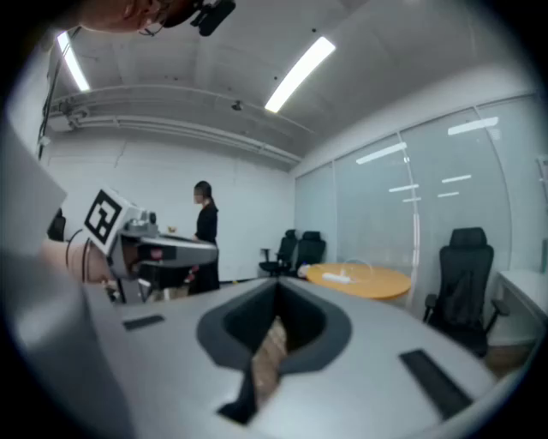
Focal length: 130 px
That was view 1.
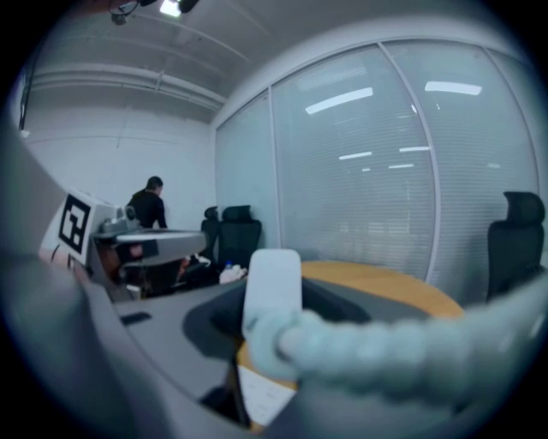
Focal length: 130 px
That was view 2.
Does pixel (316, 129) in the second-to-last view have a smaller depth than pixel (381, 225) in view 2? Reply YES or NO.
NO
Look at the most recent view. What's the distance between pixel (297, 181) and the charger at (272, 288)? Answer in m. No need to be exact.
0.9m
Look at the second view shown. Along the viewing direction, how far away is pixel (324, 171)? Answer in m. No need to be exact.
0.8m
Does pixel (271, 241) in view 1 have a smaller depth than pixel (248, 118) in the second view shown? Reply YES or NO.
NO
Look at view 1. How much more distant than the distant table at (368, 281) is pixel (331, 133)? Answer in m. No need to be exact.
1.2m
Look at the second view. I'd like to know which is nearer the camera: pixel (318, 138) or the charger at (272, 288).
The charger at (272, 288)
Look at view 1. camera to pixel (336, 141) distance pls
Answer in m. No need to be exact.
2.0m
